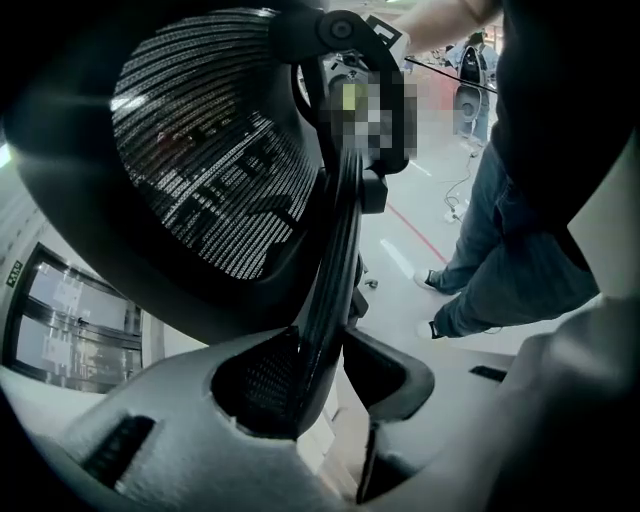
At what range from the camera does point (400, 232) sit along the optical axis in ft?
3.660

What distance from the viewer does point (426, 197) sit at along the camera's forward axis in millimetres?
1151

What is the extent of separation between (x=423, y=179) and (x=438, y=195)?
0.245 metres

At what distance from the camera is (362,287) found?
1049 millimetres

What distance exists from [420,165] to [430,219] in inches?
29.40

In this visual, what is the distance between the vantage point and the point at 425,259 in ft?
3.162

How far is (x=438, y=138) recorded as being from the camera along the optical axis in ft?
4.602

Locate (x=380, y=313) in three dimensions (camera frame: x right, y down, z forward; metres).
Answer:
(0.408, 0.400, 0.936)

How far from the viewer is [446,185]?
44.08 inches

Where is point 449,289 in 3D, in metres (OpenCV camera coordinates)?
(0.815, 0.223, 0.764)

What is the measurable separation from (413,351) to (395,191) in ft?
4.343

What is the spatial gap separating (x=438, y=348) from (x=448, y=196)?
1246 mm

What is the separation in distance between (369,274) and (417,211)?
69.7 cm

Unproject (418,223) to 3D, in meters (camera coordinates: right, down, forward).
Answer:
(0.802, -0.248, 1.087)

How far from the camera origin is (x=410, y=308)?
87.8 centimetres

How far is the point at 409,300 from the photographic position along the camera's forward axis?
901mm

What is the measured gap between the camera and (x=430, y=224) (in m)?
1.046
